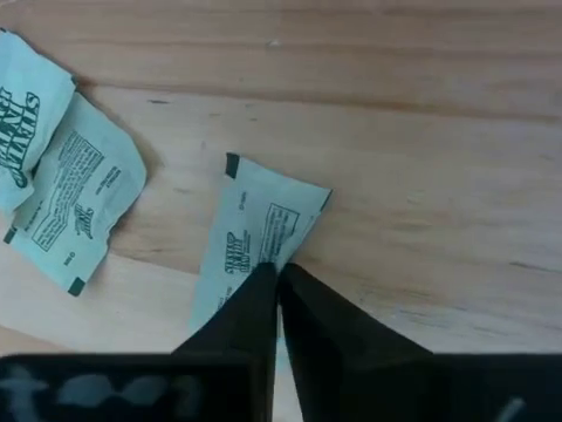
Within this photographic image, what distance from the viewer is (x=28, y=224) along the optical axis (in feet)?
0.334

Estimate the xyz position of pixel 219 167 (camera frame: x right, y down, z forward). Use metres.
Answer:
(-0.015, -0.011, 0.091)

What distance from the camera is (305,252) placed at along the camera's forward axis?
92 millimetres

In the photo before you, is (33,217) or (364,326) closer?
(364,326)

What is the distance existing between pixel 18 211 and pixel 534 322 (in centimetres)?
13.4

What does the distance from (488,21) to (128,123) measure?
0.081m

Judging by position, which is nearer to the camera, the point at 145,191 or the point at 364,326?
the point at 364,326

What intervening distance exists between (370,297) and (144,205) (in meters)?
0.060

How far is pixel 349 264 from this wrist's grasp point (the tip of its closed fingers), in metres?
0.026

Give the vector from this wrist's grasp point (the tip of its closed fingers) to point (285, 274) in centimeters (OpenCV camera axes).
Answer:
(0.0, -0.5, -1.6)

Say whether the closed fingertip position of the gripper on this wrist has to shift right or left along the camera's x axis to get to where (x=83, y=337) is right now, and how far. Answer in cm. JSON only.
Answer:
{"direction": "left", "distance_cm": 5.9}

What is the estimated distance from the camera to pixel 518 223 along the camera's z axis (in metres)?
0.083

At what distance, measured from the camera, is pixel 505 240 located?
0.277 ft

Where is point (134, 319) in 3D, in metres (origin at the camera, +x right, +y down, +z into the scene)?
(-0.041, 0.030, 0.102)

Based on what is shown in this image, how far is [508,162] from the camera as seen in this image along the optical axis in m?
0.081

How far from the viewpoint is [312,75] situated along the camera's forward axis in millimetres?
83

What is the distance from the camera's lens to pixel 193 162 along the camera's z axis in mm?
91

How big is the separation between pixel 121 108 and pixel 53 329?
7.0 centimetres

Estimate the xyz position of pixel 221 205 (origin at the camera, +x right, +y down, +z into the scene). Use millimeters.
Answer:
(-15, -1, 93)

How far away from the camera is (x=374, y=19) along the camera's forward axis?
0.261 feet

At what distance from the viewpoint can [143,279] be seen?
3.91 inches

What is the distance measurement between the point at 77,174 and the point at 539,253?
0.111 metres

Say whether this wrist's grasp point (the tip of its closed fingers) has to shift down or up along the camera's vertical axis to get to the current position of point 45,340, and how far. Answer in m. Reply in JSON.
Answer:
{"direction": "down", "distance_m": 0.019}
